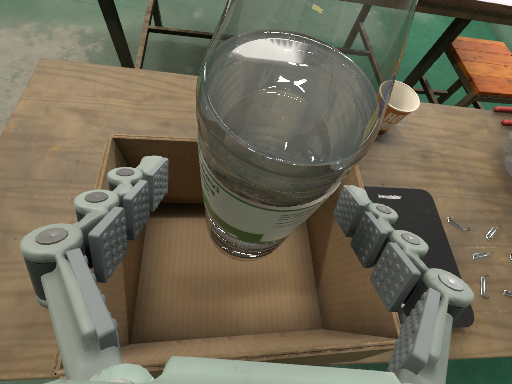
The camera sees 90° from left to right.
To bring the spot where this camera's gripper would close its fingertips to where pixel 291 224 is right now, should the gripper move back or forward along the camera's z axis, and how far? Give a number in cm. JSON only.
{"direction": "back", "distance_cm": 3.6}

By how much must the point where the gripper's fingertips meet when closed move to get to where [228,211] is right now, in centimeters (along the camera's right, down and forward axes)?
(-1.2, 0.8, -4.0)

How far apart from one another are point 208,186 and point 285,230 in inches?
1.67

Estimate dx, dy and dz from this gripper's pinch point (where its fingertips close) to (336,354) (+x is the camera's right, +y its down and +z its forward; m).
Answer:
(0.061, 0.123, 0.043)

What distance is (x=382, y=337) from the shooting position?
0.217m

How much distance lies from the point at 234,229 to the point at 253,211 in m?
0.031

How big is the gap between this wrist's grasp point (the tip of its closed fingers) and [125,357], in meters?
0.166

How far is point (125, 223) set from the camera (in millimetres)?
100

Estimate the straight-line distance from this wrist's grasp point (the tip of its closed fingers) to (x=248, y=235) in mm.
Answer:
32

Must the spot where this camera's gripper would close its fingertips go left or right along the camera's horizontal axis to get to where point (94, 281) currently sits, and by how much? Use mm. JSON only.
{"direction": "left", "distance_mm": 42}

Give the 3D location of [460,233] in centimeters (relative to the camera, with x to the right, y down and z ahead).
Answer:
(36.1, 7.3, 44.7)

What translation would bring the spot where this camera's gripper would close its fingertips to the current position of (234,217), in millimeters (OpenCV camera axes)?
(-9, 11, -38)

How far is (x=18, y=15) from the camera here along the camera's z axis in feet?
5.058

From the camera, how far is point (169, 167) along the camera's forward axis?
0.963ft

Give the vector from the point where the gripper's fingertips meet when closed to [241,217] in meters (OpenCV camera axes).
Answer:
(-0.006, 0.010, -0.042)

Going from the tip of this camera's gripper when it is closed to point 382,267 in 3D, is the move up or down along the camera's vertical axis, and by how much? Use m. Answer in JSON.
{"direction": "down", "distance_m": 0.032}

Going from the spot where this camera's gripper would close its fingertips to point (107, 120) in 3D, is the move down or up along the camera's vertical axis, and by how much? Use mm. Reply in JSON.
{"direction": "up", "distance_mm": 123}

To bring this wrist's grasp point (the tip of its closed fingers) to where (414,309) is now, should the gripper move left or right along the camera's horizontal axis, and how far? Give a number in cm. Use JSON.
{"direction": "right", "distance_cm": 5.6}

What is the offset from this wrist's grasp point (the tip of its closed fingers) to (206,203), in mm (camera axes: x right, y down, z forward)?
(-26, 6, -18)

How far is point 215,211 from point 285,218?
0.123 feet
